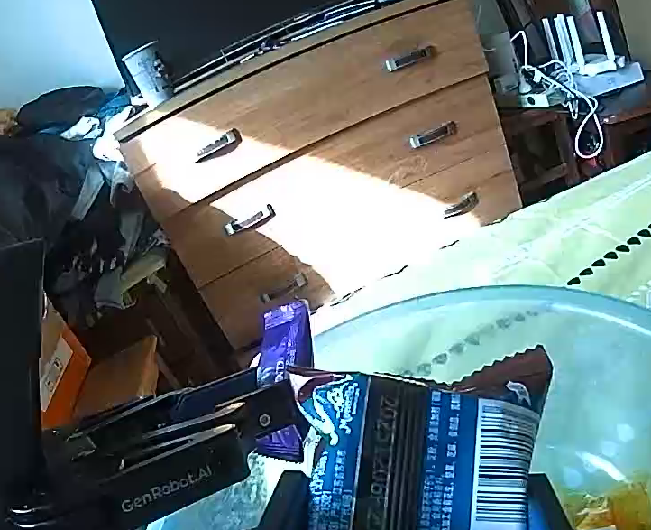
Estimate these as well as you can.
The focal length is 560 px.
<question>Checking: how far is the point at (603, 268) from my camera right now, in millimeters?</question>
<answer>Close to 518 mm.</answer>
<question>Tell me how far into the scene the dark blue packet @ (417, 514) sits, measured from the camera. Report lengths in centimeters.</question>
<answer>It's 9.6 cm away.</answer>
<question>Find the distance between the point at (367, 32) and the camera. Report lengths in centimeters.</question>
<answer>I'd say 105.0 cm.</answer>
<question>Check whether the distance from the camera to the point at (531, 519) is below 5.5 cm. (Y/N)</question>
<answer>N</answer>
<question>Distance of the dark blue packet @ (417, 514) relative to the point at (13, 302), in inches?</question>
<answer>Around 5.3 in.</answer>
